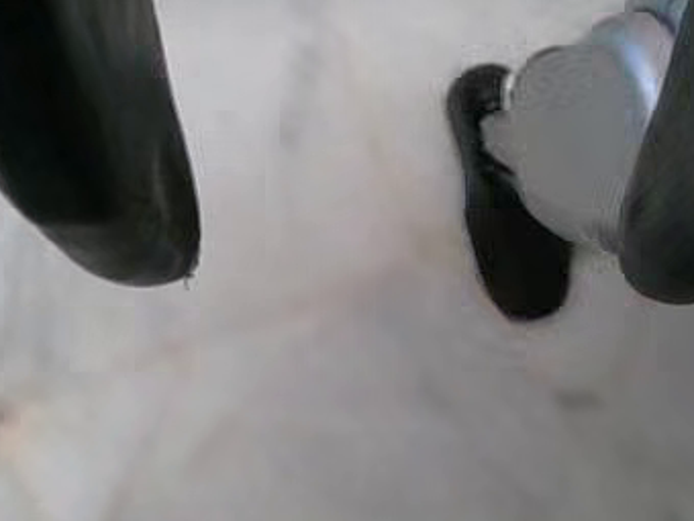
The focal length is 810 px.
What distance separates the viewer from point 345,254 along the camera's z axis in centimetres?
62.4

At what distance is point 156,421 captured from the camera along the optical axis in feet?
2.017

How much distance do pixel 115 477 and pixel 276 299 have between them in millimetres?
182

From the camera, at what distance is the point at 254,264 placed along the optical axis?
2.049ft

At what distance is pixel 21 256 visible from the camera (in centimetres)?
62.8

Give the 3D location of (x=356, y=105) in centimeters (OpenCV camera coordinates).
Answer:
(0.8, -11.7, 63.4)

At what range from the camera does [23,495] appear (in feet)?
1.998

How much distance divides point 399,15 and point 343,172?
128mm

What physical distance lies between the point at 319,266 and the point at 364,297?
0.041 metres

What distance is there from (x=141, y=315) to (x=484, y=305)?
10.26 inches

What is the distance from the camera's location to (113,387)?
2.027 feet

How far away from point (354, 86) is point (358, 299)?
161 millimetres

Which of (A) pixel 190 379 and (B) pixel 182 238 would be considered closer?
(B) pixel 182 238

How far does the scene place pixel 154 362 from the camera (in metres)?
0.619

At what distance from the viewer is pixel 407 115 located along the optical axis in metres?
0.633

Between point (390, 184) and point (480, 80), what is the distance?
10.1 centimetres

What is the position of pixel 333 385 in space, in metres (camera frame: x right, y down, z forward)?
(-0.010, 0.095, 0.615)

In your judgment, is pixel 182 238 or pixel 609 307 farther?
pixel 609 307

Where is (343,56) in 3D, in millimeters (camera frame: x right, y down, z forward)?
(-2, -154, 638)

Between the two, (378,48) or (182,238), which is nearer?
(182,238)

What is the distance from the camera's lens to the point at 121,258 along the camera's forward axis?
98 millimetres
